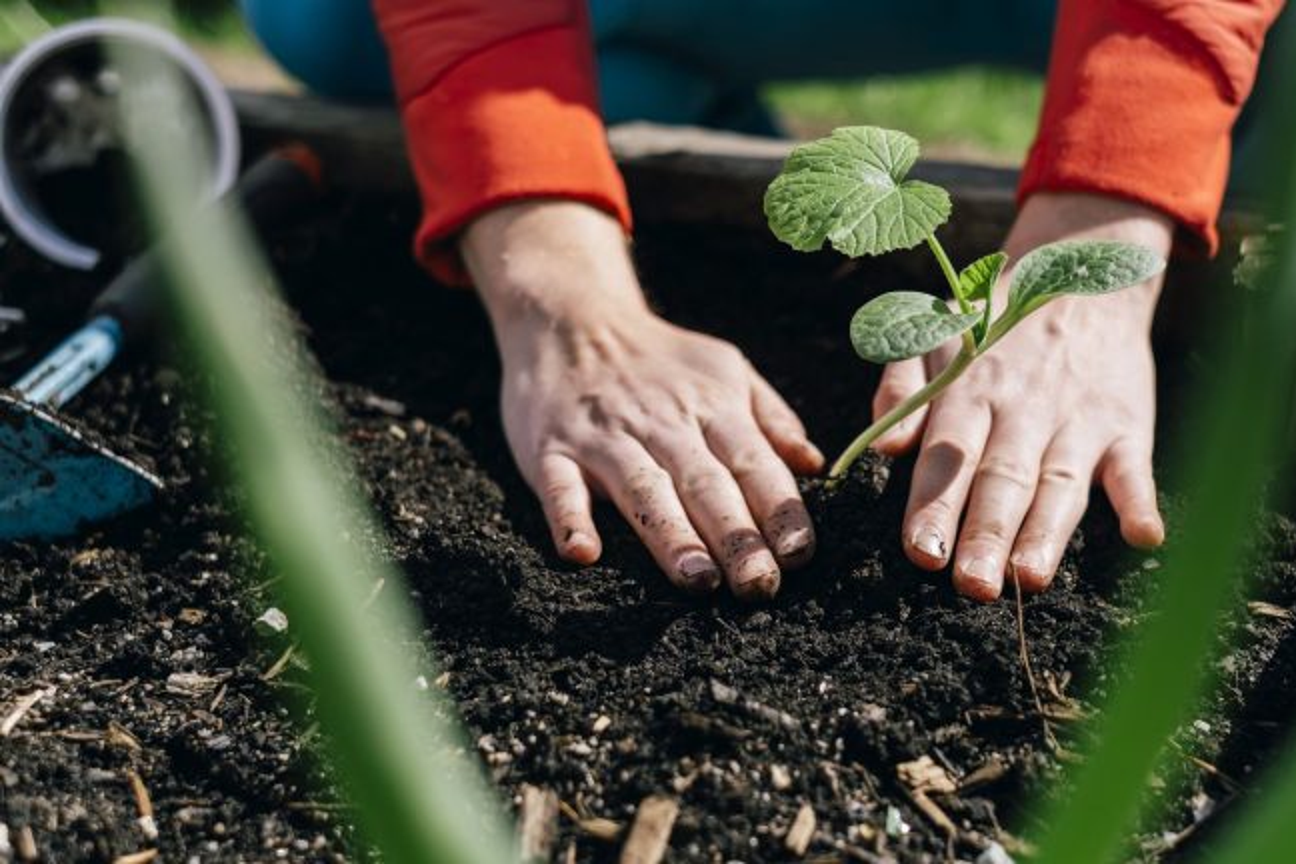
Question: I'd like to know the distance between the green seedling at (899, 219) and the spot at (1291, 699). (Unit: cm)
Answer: 26.8 cm

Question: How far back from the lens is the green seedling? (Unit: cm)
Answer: 101.5 cm

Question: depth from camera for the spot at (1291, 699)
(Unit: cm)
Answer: 102.3 cm

